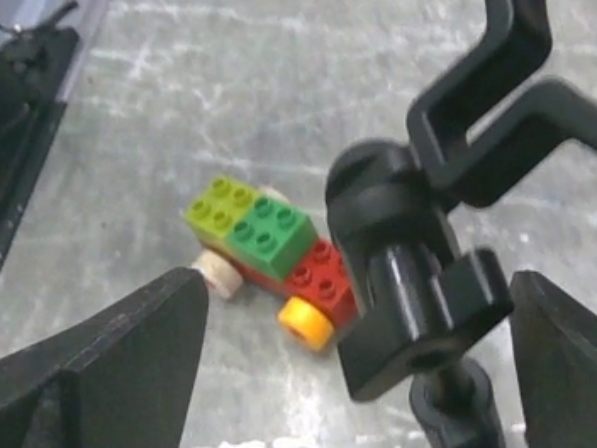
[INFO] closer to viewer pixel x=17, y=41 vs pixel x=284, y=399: Pixel x=284, y=399.
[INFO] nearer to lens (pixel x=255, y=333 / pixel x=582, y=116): Pixel x=582, y=116.
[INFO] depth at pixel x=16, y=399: 85 mm.
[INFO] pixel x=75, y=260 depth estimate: 470 mm.
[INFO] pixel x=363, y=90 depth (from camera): 480 mm.
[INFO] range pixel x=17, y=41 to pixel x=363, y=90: 310 mm.
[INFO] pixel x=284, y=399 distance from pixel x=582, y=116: 300 mm.
